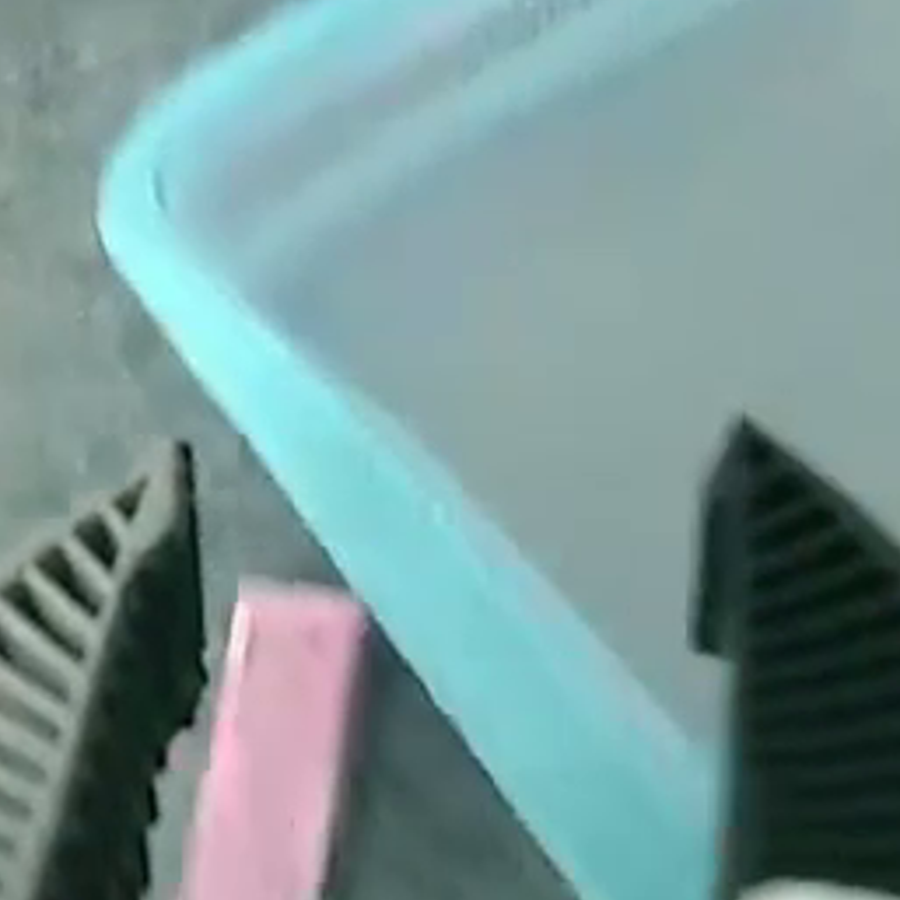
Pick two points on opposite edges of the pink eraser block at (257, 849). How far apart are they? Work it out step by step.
Actual span ≈ 1.7 cm
Endpoints: (191, 836), (332, 864)
Span in the image = sqrt((332 - 191)^2 + (864 - 836)^2) = 144 px
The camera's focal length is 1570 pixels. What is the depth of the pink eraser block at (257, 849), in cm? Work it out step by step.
Depth = focal length * actual span / span in the image = 1570 * 1.7 / 144 = 18.5 cm
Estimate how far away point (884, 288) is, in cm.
22.0
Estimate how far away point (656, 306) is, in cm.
22.2
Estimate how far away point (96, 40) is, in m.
0.25
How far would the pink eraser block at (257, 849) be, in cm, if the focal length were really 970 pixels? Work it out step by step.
Depth = focal length * actual span / span in the image = 970 * 1.7 / 144 = 11.5 cm
